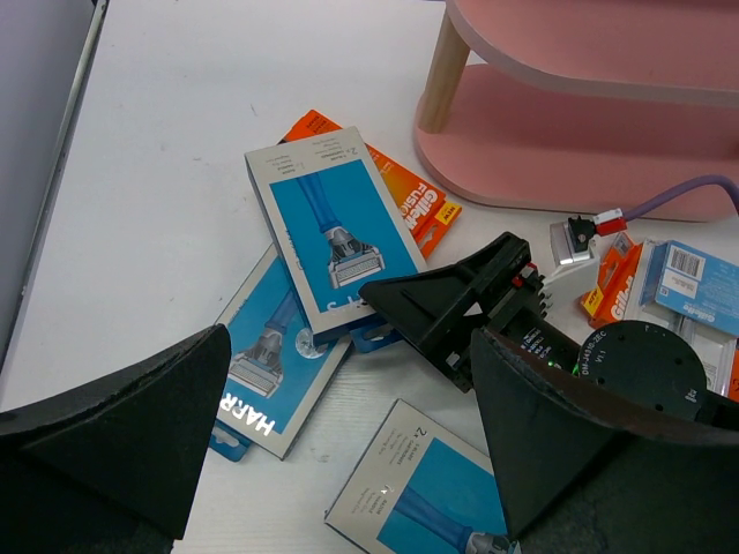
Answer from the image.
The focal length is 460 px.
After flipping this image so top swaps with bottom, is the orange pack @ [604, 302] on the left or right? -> right
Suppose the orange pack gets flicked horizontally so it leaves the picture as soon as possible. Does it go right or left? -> right
